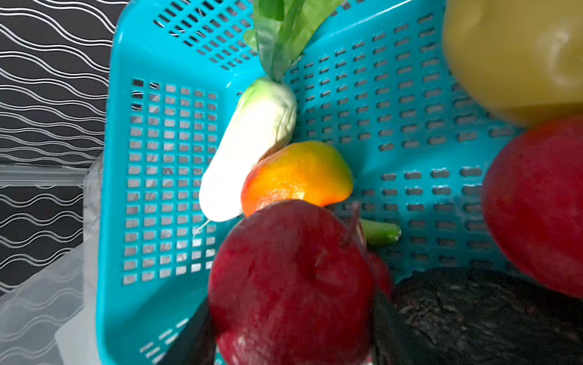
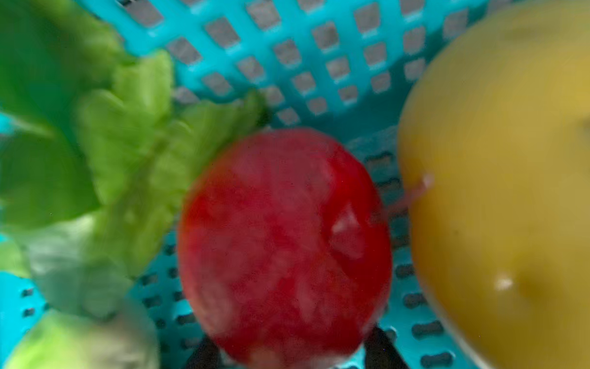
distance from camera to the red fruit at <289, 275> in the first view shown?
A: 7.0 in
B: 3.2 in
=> B
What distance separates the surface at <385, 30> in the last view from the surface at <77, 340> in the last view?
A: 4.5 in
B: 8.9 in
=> A
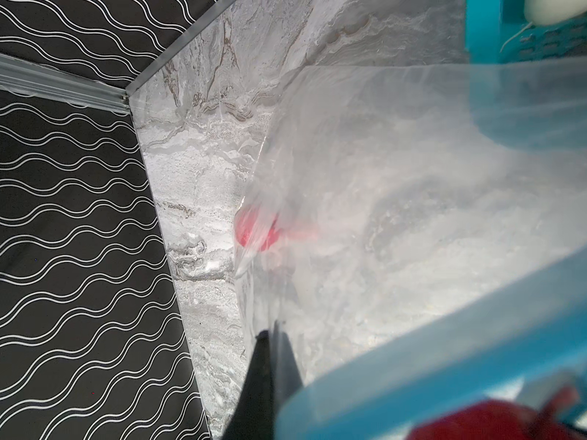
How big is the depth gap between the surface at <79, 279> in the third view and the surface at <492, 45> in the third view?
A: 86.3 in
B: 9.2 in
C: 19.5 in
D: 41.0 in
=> B
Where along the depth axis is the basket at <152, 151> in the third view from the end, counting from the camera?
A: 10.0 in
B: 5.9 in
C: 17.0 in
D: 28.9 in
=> A
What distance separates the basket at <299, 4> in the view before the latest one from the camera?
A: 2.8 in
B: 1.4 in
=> A
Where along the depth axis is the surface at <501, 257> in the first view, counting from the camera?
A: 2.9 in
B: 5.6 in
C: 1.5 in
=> B
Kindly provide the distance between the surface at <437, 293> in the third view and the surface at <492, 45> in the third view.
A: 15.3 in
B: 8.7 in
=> B
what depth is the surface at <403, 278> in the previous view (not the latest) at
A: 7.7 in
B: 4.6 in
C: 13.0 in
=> B
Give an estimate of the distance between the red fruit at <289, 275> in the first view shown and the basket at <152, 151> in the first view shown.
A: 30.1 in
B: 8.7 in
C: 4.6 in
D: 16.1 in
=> B
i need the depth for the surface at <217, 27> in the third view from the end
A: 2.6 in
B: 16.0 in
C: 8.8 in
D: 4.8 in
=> C
